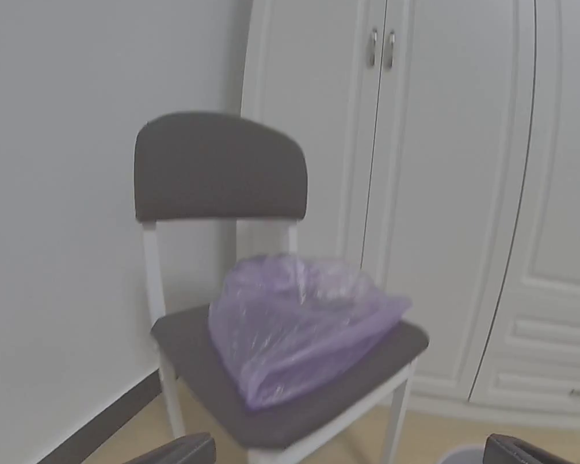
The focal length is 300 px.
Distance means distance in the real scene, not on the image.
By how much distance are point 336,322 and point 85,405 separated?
74.6 cm

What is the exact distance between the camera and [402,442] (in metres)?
0.672

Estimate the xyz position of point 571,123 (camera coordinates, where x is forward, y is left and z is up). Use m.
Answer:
(0.551, -0.692, 0.324)

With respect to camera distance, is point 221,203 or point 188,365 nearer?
point 188,365

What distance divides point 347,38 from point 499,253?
70.9 centimetres

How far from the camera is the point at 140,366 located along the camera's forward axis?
32.95 inches

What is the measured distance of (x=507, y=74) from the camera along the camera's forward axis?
1.989 ft

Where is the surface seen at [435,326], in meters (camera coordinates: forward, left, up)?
(0.745, -0.410, -0.261)

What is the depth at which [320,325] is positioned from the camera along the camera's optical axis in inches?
13.91

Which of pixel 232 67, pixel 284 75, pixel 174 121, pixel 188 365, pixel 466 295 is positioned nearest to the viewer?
pixel 188 365

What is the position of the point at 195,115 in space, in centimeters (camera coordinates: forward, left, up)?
(55.7, 18.0, 22.0)

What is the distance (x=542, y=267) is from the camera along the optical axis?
24.17 inches

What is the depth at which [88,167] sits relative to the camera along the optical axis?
2.265ft

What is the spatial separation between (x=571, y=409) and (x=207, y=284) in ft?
4.593

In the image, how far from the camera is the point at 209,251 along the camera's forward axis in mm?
1144

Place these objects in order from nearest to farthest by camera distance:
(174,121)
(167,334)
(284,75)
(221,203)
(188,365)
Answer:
(188,365), (167,334), (174,121), (221,203), (284,75)

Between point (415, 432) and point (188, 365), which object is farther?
point (415, 432)

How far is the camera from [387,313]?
44.5cm

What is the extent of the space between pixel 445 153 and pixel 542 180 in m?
0.266

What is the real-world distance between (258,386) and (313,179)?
651mm

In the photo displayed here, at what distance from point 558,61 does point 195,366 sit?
1.040 m

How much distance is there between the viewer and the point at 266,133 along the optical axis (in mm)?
656
